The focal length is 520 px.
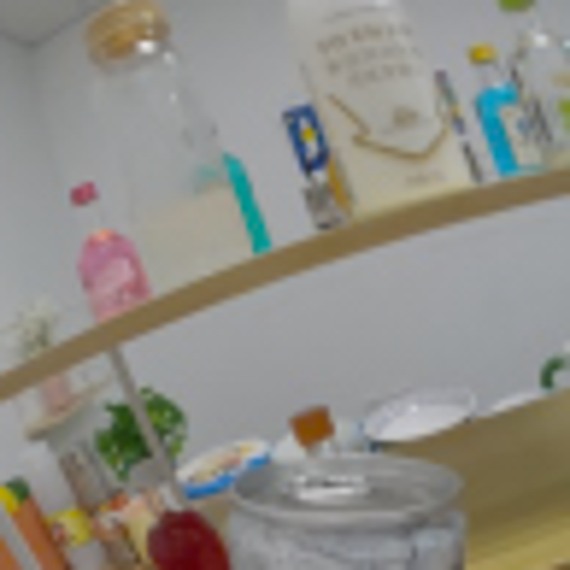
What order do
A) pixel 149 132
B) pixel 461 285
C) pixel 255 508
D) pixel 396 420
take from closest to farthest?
pixel 255 508, pixel 149 132, pixel 396 420, pixel 461 285

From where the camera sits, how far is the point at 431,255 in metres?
1.977

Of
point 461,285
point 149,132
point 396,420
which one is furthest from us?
point 461,285

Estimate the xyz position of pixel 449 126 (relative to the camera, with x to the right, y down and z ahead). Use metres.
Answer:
(0.064, -0.069, 0.199)

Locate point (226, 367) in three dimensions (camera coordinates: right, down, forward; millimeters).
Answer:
(-243, 330, 2084)

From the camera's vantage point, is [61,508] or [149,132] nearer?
[149,132]

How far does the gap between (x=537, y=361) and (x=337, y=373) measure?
2.796ft

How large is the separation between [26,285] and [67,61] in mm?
1153

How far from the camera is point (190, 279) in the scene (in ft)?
0.670

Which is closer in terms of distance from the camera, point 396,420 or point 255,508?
point 255,508

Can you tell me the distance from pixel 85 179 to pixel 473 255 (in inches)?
64.22

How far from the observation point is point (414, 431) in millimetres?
591

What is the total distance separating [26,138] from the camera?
1.862 metres

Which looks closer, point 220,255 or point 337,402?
point 220,255

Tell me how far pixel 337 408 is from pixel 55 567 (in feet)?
4.977

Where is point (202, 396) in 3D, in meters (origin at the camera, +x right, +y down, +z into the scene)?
(-0.350, 0.456, 2.102)

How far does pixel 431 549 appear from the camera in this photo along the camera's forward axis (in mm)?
80

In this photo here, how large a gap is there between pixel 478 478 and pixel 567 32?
2.351 m

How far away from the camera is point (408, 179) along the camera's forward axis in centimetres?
19.1

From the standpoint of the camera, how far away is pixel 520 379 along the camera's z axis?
1974mm

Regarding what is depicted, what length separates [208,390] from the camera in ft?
6.878

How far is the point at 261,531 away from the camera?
86 millimetres

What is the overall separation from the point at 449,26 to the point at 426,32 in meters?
0.111
